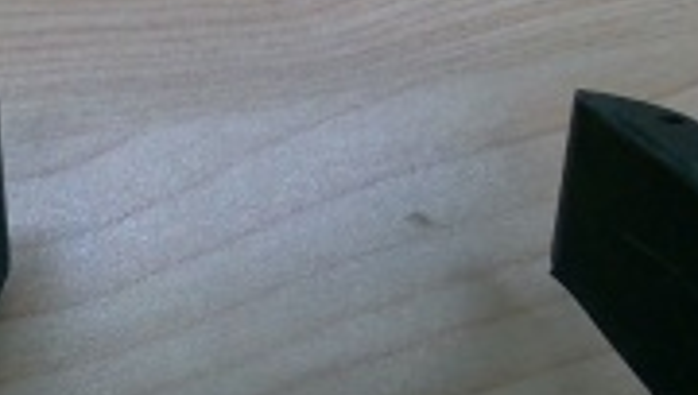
Q1. Measured from the camera, is pixel column 133, row 261 farther than pixel column 657, row 338?
A1. yes

Q2. Where along the depth axis is pixel column 106, row 327, counting from the camera? Reply in plain English.
A2. Around 0.105 meters.

Q3. Has pixel column 447, row 106 got more than 0.3 meters of space between it and the camera?
A3. no

Q4. Can you tell how far pixel column 199, row 63 is from the camera? Reply in plain English.
A4. Close to 0.122 meters.

Q5. Which is closer to where the photo was taken from, pixel column 583, row 350 or pixel column 688, row 288? Reply in plain English.
A5. Pixel column 688, row 288, I think.

